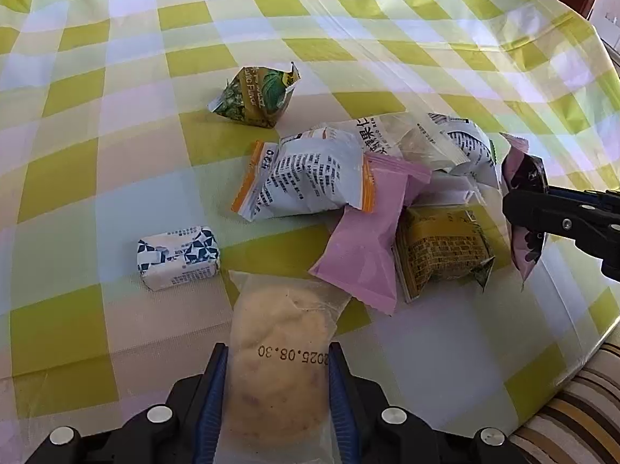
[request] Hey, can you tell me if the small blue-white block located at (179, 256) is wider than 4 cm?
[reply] Nope
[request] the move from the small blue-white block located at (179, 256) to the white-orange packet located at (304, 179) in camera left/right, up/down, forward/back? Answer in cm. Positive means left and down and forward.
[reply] [-5.2, -3.4, 0.7]
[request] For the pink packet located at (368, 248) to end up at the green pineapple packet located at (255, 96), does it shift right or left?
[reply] left
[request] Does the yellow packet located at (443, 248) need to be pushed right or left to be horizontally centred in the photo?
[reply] left
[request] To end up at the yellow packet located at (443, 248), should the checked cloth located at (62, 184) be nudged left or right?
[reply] right
